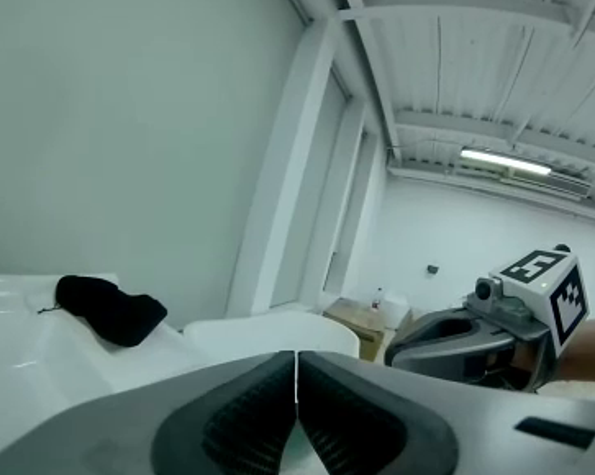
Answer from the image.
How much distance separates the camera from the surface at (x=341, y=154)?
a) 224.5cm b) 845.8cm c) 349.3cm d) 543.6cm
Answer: a) 224.5cm
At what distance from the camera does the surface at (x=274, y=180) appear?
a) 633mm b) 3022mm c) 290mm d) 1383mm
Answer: d) 1383mm
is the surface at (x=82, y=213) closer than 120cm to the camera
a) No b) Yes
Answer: b) Yes
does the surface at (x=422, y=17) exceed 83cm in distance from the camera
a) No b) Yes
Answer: b) Yes
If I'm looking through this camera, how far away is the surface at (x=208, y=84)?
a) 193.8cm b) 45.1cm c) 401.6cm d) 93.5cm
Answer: d) 93.5cm
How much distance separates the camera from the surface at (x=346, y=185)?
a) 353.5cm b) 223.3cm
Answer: b) 223.3cm
